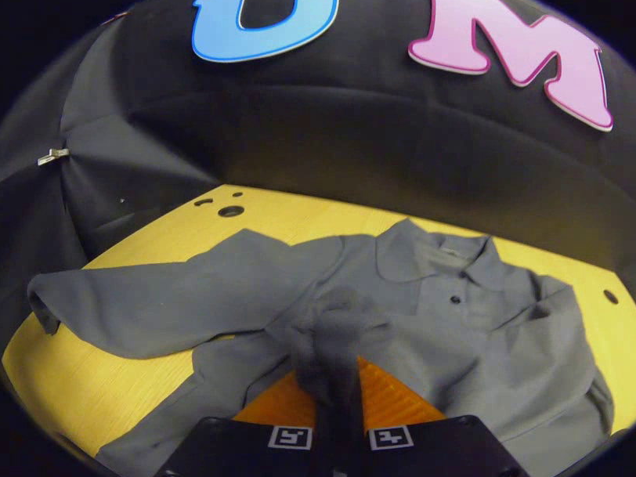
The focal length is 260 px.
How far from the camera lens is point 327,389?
98 mm

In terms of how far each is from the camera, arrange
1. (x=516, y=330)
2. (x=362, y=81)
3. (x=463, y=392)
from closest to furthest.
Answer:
(x=463, y=392) < (x=516, y=330) < (x=362, y=81)

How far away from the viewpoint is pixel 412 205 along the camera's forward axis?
0.450m

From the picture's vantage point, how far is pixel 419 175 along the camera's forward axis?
39.6 cm

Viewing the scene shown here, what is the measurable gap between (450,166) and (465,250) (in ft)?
0.524

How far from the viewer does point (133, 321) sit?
20.4cm

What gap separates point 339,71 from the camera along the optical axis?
0.300m

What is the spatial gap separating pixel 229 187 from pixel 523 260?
26.52 inches

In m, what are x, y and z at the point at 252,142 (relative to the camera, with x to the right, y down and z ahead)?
(-0.132, -0.218, 0.458)

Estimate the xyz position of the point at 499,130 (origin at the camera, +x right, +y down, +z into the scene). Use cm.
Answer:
(26.7, -19.3, 27.3)

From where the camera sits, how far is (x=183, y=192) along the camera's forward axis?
1.907 ft

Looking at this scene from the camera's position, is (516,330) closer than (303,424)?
No

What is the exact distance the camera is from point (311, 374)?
117 mm

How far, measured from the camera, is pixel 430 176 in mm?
389

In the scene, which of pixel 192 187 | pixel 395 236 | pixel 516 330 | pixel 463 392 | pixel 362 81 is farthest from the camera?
pixel 192 187

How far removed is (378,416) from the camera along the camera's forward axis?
72mm

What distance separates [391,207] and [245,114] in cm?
34.9

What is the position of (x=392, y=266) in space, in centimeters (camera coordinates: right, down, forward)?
(10.2, 4.3, 33.2)

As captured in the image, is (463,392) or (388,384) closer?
(388,384)

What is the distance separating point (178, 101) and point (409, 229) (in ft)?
1.835

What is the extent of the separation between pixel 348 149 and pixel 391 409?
0.419 metres

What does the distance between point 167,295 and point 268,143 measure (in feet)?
1.160

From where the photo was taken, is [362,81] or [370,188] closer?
[362,81]
